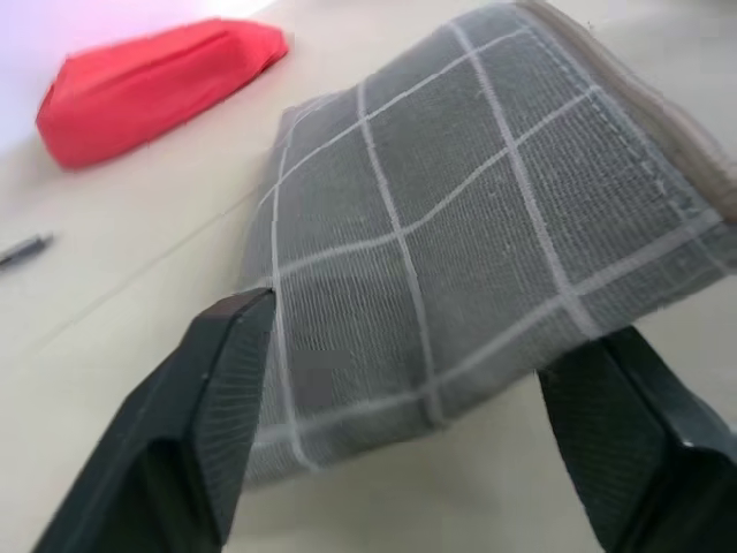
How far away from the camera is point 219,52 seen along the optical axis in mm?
354

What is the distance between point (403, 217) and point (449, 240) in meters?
0.021

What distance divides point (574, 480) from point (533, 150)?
0.203 ft

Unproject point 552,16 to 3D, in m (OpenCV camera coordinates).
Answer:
(0.048, -0.068, 0.117)

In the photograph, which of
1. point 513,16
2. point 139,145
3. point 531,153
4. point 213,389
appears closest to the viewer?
point 213,389

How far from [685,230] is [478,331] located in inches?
1.48

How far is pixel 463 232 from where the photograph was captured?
0.318 ft

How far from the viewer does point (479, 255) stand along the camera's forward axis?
0.295ft

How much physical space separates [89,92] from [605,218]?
0.390m

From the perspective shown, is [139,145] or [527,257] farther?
[139,145]

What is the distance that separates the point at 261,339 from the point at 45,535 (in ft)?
0.162

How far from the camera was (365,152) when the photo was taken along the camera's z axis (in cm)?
14.5

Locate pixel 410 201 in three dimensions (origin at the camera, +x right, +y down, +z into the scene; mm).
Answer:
(11, -20, 119)

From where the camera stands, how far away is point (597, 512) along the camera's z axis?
0.072 metres

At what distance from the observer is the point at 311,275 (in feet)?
0.425

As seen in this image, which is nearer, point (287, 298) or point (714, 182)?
point (714, 182)

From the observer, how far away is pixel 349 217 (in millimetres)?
134

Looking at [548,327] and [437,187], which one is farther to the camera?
[437,187]

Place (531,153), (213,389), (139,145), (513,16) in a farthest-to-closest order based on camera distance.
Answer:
(139,145) > (513,16) > (531,153) > (213,389)

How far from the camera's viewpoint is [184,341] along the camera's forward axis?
2.78 inches

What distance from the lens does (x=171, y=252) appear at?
0.787 feet

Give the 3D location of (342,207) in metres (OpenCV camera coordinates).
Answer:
(-0.008, -0.021, 0.138)

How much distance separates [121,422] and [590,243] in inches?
2.94
